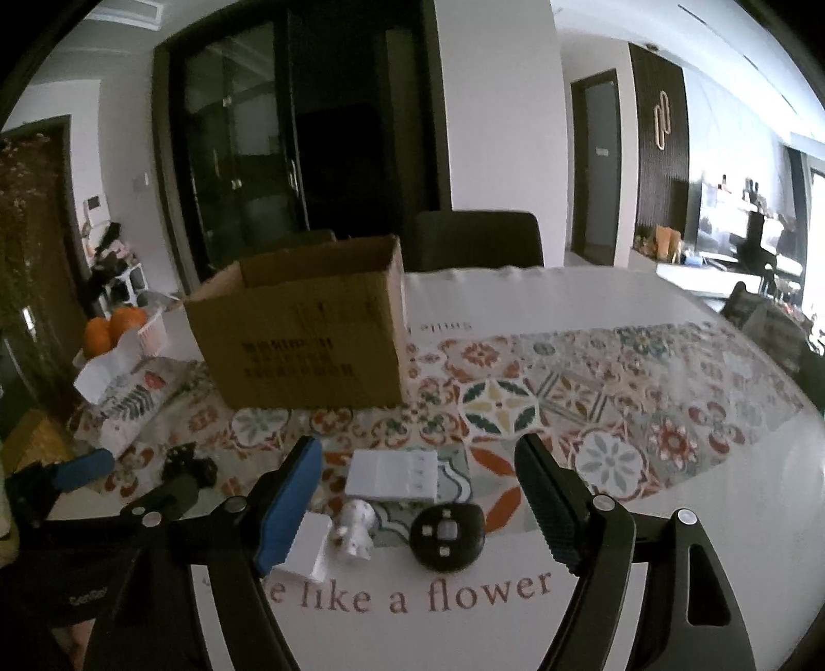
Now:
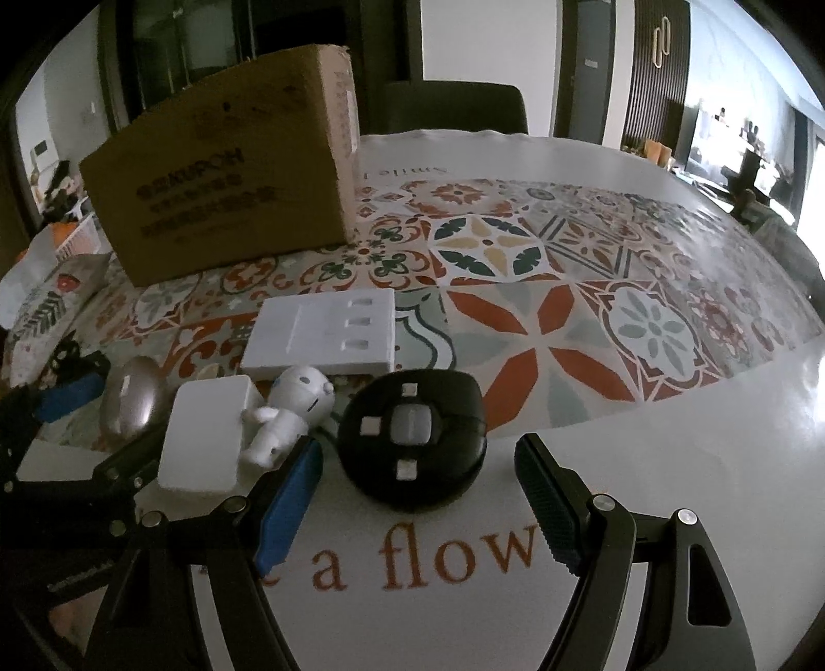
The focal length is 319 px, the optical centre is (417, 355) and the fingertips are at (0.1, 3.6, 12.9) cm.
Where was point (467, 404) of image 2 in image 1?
[475, 521]
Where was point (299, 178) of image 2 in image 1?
[372, 363]
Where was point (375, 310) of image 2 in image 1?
[426, 466]
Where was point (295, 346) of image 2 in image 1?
[380, 485]
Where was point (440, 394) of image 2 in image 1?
[461, 516]
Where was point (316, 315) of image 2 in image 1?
[390, 465]
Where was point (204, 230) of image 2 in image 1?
[296, 382]
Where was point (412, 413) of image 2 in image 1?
[448, 524]
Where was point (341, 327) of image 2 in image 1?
[405, 475]
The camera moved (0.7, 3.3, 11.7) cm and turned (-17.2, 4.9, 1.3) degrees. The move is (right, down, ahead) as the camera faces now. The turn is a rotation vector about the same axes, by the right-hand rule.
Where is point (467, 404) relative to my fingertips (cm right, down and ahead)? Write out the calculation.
In image 1: (475, 521)
Lens distortion: too large to triangulate
Depth: about 11.0 cm
Right of the camera = (x - centre x) * depth / focal length = (467 - 417) * 11.0 / 319 = 1.7 cm
Down from the camera = (y - centre y) * depth / focal length = (404 - 355) * 11.0 / 319 = 1.7 cm
From the fingertips = (right, down, depth) - fingertips = (1.7, 1.7, 11.0) - (0.1, 3.6, 12.9) = (1.6, -1.9, -1.9) cm
If I closed now, would that point be between the fingertips? no
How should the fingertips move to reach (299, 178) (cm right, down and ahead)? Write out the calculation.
In image 1: (372, 363)
Lens distortion: too large to triangulate
Depth: about 17.3 cm
Right of the camera: about -7.6 cm
Down from the camera: about -11.5 cm
From the fingertips = (right, down, depth) - fingertips = (-7.6, -11.5, 17.3) - (0.1, 3.6, 12.9) = (-7.7, -15.1, 4.4) cm
If I closed now, would that point be between the fingertips? no
